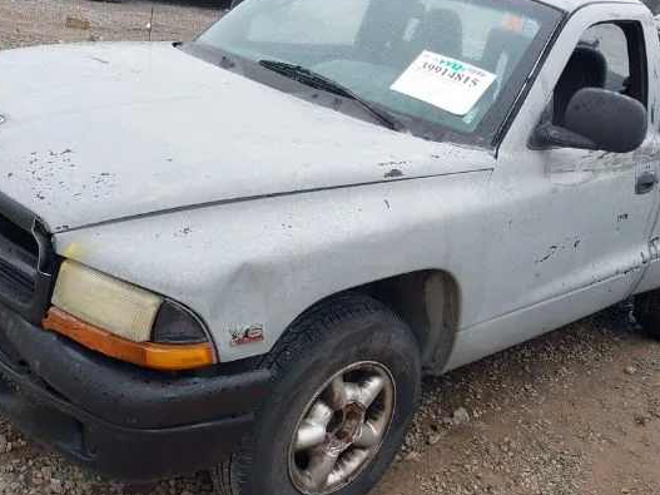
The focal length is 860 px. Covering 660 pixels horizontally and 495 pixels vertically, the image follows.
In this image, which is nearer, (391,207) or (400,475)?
(391,207)

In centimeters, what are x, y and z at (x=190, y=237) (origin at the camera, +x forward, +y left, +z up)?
(228, 37, 3)

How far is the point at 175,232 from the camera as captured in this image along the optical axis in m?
2.29

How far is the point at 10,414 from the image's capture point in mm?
2521

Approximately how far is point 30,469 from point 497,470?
5.93ft

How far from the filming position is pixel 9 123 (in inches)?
105

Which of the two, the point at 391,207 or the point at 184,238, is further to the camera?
the point at 391,207

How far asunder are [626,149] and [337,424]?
1445 millimetres

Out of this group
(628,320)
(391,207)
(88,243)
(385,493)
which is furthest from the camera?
(628,320)

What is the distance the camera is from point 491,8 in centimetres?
348

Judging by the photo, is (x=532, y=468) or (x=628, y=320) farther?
(x=628, y=320)

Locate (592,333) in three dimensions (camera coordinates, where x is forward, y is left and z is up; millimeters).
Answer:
(5024, -1547, -508)

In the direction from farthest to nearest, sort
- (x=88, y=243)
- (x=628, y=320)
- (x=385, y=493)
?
(x=628, y=320)
(x=385, y=493)
(x=88, y=243)

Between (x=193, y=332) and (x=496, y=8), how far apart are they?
78.9 inches

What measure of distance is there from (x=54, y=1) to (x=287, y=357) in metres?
10.8

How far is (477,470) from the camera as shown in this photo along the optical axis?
348 cm

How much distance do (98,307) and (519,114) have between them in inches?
67.5

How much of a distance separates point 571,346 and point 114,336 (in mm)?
3213

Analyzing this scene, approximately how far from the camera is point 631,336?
5118mm

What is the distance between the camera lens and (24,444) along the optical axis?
3049 mm

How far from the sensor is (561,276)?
140 inches

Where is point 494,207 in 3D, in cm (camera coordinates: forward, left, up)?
(301, -58, 14)

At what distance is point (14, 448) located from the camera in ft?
9.91
